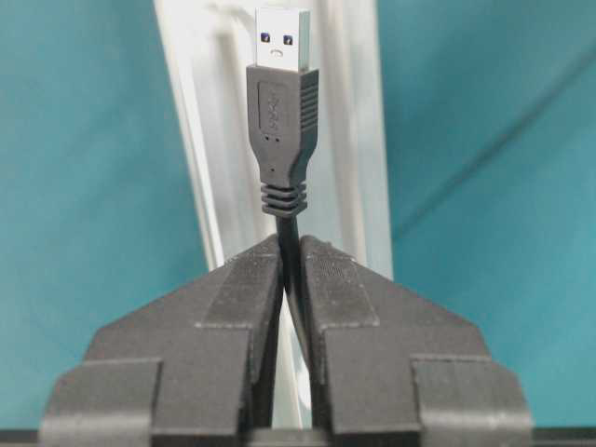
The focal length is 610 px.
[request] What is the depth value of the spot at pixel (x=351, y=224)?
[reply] ~213 mm
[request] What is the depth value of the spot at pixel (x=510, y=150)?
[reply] ~247 mm
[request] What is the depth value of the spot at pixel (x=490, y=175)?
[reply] ~248 mm
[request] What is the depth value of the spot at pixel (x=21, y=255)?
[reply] ~197 mm
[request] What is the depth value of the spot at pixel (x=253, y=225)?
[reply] ~201 mm
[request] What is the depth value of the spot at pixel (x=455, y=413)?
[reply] ~69 mm
